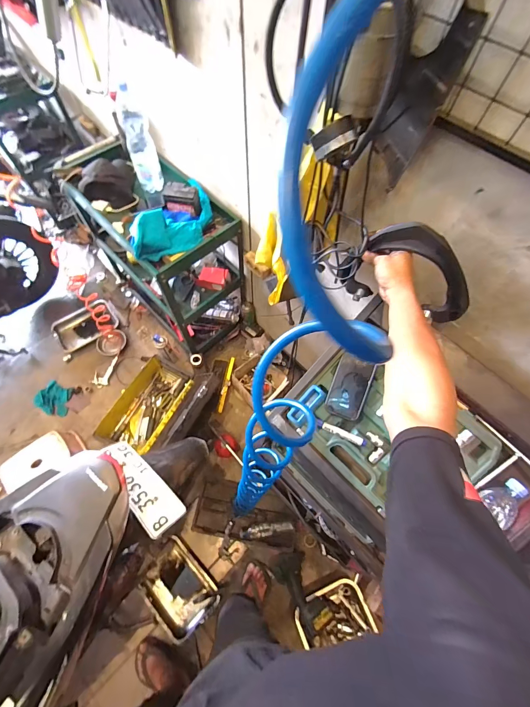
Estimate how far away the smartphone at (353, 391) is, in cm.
67.9
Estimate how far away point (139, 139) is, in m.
0.994
